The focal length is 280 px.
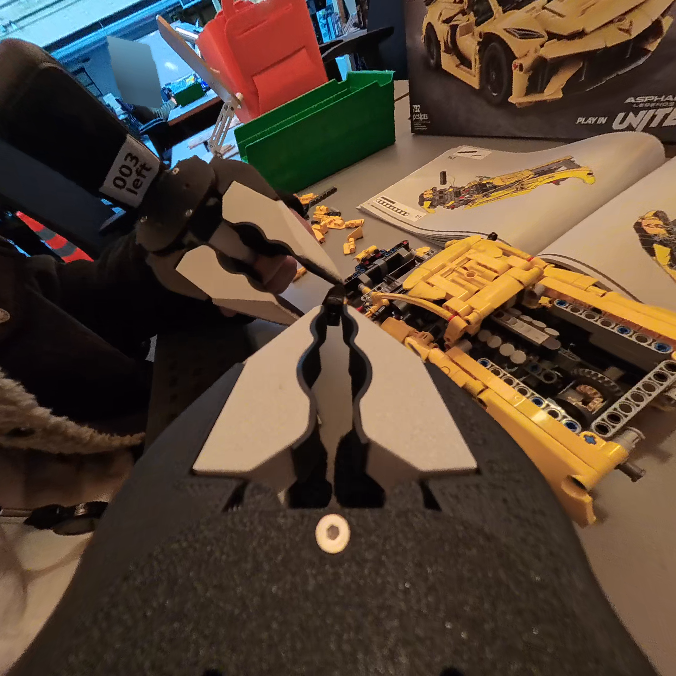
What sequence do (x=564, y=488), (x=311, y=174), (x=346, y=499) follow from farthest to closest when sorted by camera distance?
(x=311, y=174) > (x=346, y=499) > (x=564, y=488)

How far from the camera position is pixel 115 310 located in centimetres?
31.1

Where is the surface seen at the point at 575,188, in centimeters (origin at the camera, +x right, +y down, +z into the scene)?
(21.4, -13.4, 25.5)

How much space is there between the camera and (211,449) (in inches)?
2.68

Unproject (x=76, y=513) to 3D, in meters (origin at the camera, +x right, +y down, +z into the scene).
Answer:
(-0.187, 0.125, 0.202)

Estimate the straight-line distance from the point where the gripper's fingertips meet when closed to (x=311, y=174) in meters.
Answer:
0.480

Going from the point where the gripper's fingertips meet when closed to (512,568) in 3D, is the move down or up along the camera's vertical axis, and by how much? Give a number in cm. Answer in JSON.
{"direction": "down", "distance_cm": 5.2}

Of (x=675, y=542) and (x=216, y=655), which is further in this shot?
(x=675, y=542)

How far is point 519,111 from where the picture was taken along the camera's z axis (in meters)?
0.384

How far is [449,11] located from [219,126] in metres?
0.846

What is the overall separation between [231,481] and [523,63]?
0.535 metres

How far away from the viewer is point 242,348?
284mm

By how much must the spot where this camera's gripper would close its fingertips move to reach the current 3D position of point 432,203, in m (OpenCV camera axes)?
(0.123, -0.159, 0.214)

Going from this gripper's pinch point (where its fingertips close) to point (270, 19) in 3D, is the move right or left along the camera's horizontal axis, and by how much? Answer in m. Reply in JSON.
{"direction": "left", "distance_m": 0.184}

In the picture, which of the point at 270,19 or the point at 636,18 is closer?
the point at 636,18

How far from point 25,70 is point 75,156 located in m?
0.036

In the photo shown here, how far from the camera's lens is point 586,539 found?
0.138 metres

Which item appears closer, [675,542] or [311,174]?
[675,542]

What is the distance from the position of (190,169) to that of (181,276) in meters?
0.077

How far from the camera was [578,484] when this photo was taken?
121mm

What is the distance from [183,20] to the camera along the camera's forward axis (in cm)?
441.1

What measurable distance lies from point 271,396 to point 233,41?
1.094 m

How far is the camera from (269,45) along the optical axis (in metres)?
0.801

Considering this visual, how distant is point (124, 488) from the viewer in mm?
60

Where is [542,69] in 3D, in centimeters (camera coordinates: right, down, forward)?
(24.5, -32.3, 34.1)

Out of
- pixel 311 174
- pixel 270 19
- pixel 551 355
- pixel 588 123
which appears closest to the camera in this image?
pixel 551 355

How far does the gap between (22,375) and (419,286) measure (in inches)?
12.37
